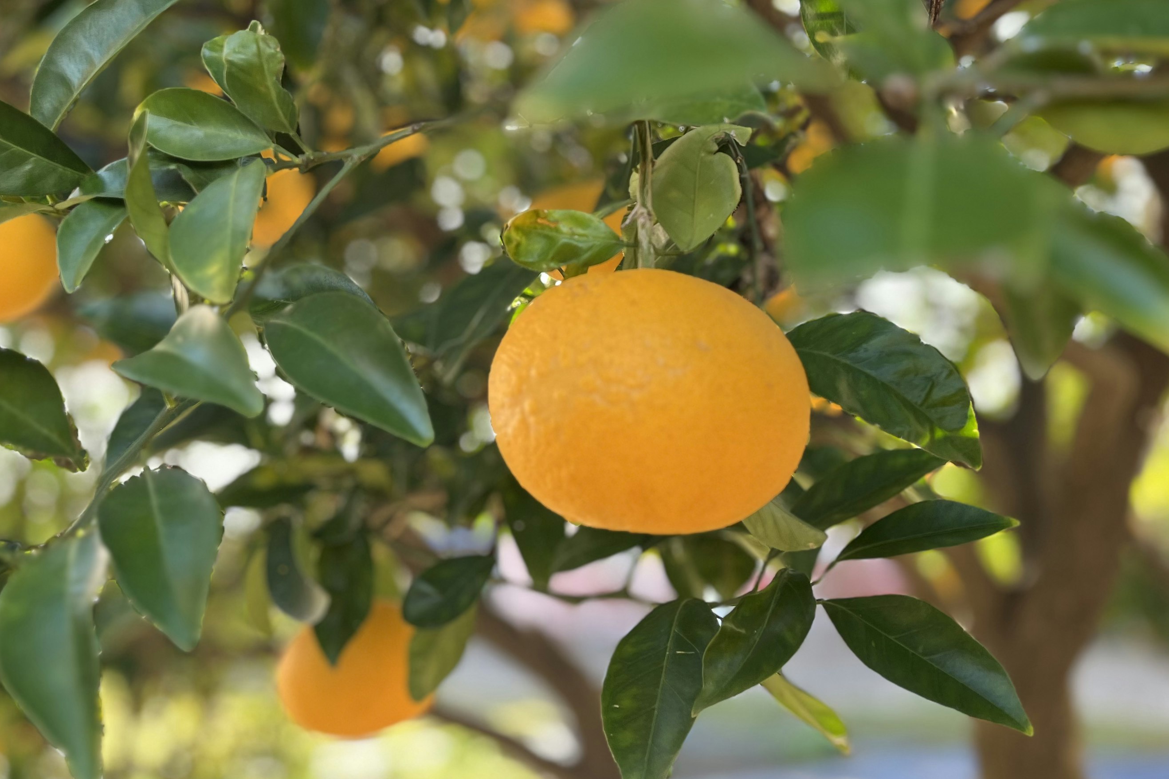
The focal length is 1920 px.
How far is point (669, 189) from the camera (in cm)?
48.4
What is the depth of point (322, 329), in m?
0.418
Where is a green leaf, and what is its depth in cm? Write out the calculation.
Position in the image: (660, 57)
Endpoints: (521, 91), (824, 68)
Size in the image = sqrt((824 - 521)^2 + (91 - 68)^2) = 304 px
Actual size ≈ 4.6 cm
Depth = focal length * actual size / size in the image = 1920 * 4.6 / 304 = 29.1 cm
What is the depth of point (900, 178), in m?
0.287
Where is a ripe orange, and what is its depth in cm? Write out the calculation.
Position in the image: (649, 401)
Endpoints: (492, 377), (809, 425)
Size in the image = sqrt((809 - 492)^2 + (425 - 377)^2) = 321 px
Actual size ≈ 7.2 cm
Depth = focal length * actual size / size in the image = 1920 * 7.2 / 321 = 43.1 cm
